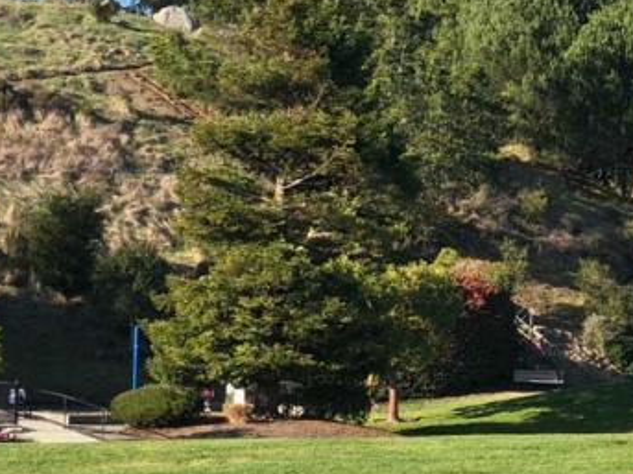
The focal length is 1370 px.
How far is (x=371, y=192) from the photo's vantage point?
4570cm

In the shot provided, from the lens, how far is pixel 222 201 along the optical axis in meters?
41.5

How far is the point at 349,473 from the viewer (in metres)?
23.8

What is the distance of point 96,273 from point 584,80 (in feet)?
95.3

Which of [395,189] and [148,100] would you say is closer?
[395,189]

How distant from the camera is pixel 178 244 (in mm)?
64408

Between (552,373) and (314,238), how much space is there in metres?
17.7

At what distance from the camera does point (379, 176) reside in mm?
47143

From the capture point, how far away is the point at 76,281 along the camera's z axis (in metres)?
58.6

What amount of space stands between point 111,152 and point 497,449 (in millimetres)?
46510

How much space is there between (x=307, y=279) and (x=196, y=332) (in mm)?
3554

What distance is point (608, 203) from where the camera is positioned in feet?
252

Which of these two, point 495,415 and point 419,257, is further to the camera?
point 419,257

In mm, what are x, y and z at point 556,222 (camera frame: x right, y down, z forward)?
(12667, -769, 72150)

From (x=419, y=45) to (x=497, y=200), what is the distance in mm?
10208

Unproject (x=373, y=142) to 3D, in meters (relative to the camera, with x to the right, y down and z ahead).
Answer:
(1.80, -2.94, 43.07)

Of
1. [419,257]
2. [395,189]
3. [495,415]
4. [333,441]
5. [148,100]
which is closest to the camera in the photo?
[333,441]

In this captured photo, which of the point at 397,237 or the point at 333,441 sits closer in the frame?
the point at 333,441

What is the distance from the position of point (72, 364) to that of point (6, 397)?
20.5 ft

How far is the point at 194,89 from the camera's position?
4634 centimetres

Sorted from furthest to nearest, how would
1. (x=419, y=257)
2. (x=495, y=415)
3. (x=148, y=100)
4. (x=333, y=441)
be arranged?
(x=148, y=100) > (x=419, y=257) > (x=495, y=415) > (x=333, y=441)

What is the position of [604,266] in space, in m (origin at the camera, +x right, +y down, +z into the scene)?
(14.49, 1.49, 68.61)

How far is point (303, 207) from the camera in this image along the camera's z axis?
4192cm
